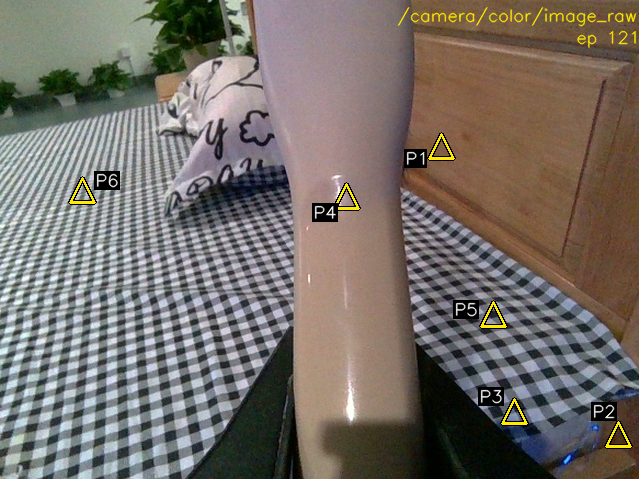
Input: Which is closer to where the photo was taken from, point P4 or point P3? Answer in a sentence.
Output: Of point P4 and point P3, the camera is closer to point P4.
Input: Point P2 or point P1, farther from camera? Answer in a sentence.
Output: Ranking point P2 and point P1 by depth, the farther comes out as point P1.
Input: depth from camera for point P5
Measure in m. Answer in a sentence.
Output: Along the camera's viewing axis, point P5 is 0.464 meters out.
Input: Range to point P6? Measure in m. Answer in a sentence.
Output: The photo places point P6 at a depth of 0.902 meters.
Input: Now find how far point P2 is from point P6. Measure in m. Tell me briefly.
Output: Straight-line distance, point P6 to point P2: 0.963 meters.
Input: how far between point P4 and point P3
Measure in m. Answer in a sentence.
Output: As the crow flies, point P4 to point P3 is 0.360 meters.
